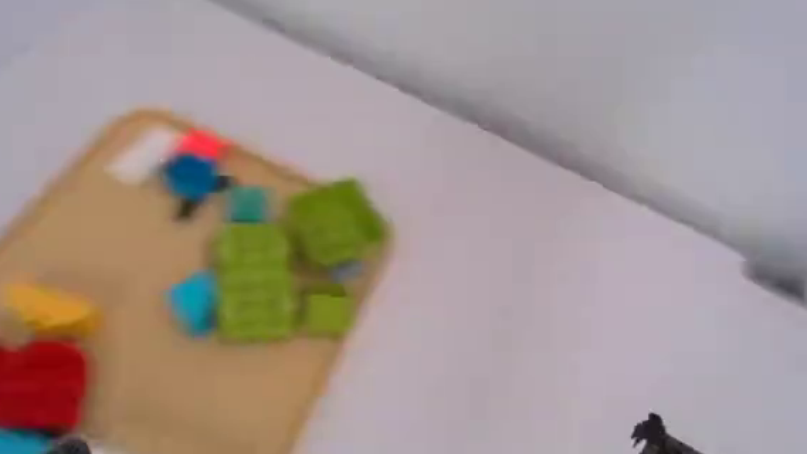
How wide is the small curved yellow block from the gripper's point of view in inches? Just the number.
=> 1.2
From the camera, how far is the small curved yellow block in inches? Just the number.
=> 14.3
